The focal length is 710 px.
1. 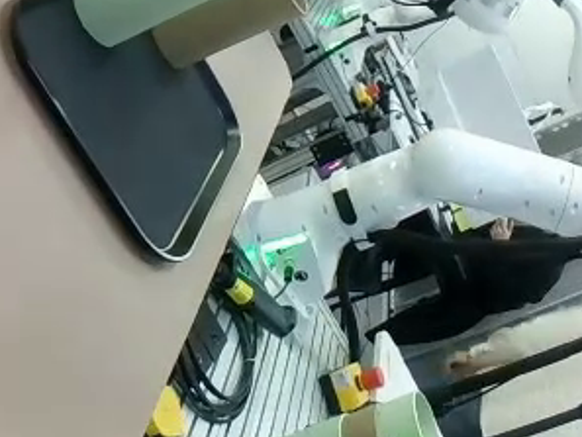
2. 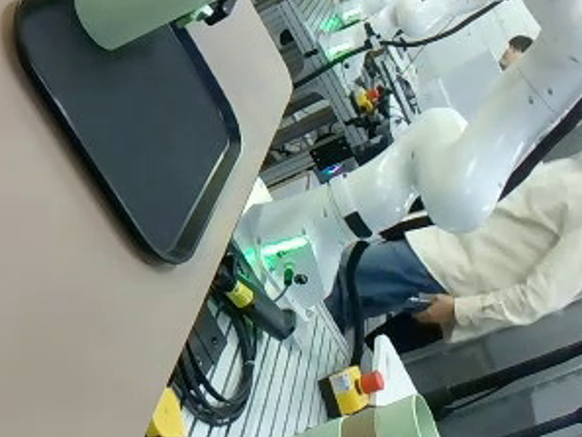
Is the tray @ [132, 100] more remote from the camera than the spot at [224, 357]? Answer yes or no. no
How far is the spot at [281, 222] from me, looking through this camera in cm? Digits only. 114.7
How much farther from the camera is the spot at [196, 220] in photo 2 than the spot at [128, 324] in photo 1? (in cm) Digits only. 15.5
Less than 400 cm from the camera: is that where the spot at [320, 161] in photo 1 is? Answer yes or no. yes
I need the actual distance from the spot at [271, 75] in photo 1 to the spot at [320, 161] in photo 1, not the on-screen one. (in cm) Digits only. 162.6
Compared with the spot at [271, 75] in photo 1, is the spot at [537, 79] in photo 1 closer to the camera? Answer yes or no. no
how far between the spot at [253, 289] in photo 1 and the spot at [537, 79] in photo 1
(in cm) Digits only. 456.0
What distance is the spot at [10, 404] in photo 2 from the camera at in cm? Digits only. 37.2
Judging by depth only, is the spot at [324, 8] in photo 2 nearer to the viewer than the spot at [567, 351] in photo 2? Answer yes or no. yes
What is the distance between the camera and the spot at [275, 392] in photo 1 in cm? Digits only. 101.9
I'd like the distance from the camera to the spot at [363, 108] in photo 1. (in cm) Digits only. 254.9
